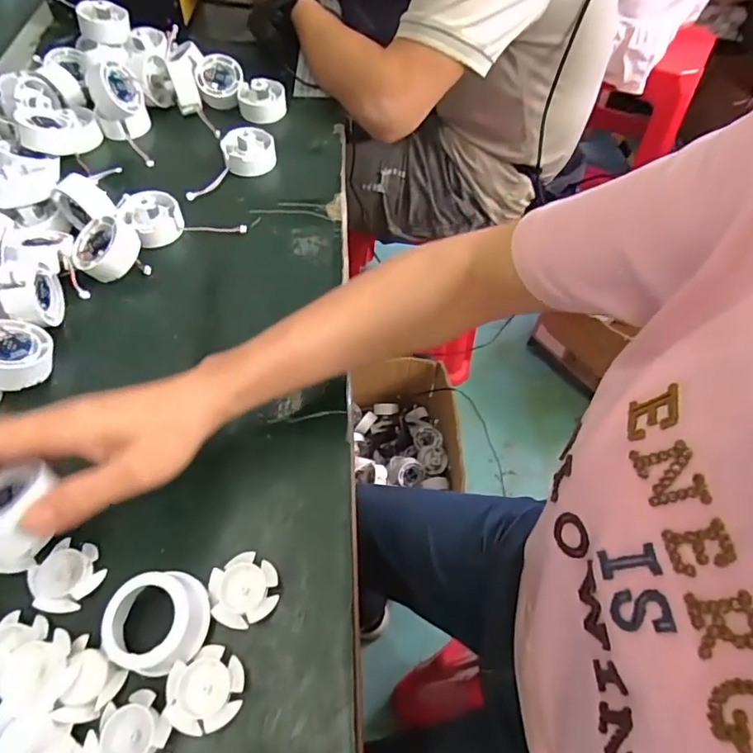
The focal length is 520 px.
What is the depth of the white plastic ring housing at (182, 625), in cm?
29.5
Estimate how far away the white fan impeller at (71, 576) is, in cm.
31.7
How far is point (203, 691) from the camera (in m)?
0.28
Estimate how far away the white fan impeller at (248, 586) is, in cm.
31.6
